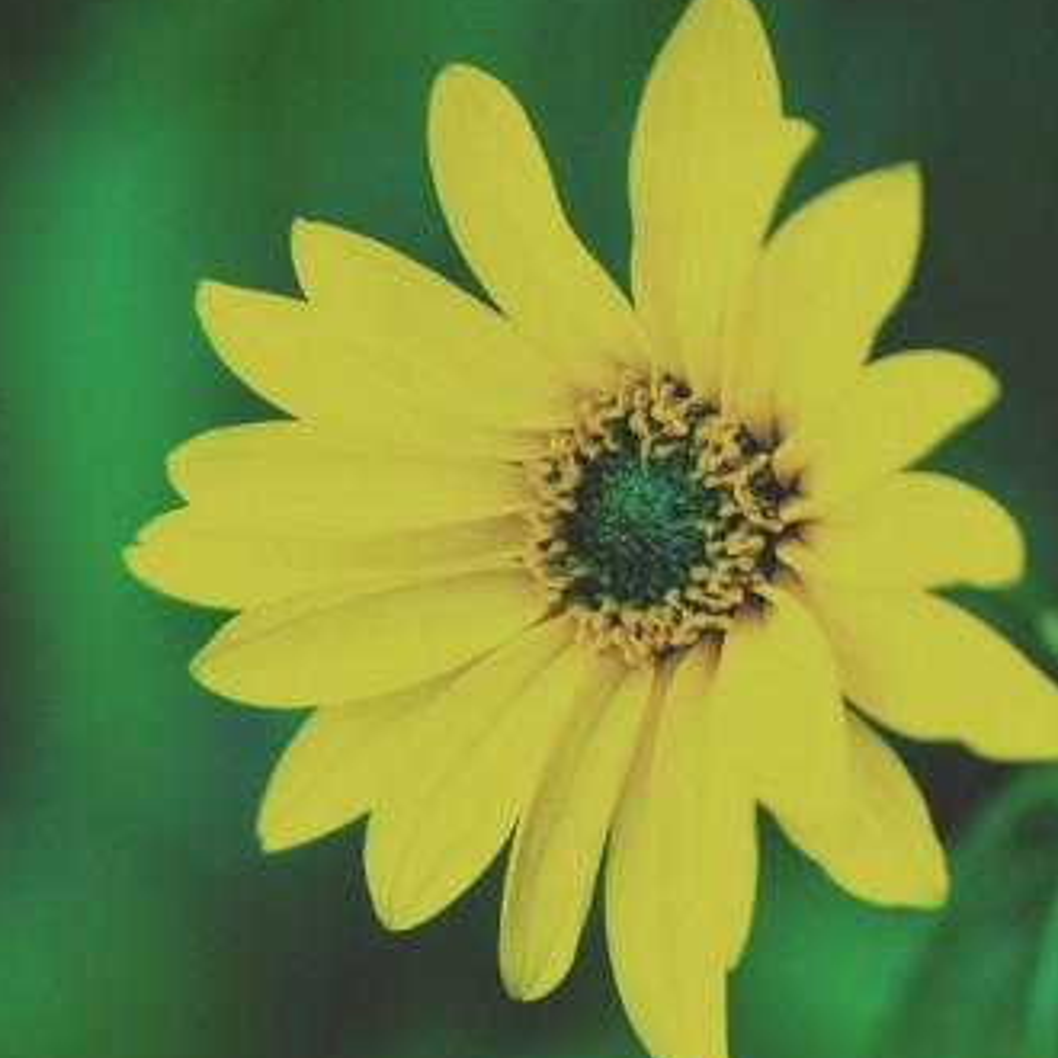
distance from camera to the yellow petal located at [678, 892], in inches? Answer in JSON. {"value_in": 7.1}
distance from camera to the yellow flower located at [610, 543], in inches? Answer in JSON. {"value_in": 7.7}
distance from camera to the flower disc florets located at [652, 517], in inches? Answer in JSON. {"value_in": 7.6}
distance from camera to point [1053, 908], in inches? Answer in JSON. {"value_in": 8.2}
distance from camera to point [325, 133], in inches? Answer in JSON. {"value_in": 12.6}
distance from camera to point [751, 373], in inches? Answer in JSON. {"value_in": 7.3}
